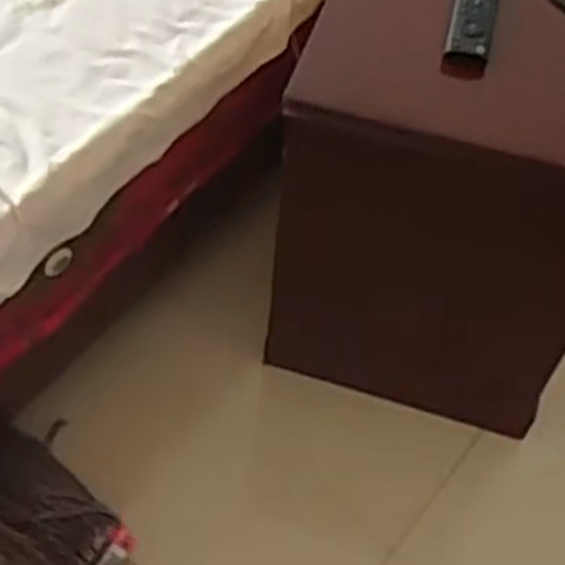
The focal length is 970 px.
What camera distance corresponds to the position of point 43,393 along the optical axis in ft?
4.258

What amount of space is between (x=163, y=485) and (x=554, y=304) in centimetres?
56.4

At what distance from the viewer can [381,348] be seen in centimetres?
125.2

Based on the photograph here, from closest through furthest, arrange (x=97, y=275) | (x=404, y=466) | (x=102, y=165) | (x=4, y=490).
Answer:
(x=102, y=165)
(x=97, y=275)
(x=4, y=490)
(x=404, y=466)

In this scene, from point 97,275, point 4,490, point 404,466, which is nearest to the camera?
point 97,275

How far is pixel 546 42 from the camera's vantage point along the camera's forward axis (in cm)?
102.7

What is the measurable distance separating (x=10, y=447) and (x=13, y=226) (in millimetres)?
440

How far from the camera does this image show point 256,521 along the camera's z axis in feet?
4.229

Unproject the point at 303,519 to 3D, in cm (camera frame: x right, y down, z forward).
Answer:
(2.8, 31.8, 129.8)

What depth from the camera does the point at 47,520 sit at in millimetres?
1166

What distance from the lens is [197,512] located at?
50.42 inches

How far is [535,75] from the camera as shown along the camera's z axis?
103.0cm

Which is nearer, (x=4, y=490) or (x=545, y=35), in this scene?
(x=545, y=35)

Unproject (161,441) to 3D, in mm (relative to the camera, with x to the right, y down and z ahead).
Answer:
(-166, 218, 1315)

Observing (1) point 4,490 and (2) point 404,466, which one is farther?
(2) point 404,466

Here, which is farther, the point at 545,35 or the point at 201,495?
the point at 201,495

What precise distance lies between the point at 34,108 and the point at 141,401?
0.486 metres

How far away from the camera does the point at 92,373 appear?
133.0 centimetres

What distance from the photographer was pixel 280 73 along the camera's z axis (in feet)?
3.776

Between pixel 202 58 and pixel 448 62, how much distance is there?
27.0cm

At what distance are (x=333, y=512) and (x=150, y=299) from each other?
0.389 meters

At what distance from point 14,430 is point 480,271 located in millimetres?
637

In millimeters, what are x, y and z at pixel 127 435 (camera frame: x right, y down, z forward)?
(-212, 209, 1309)
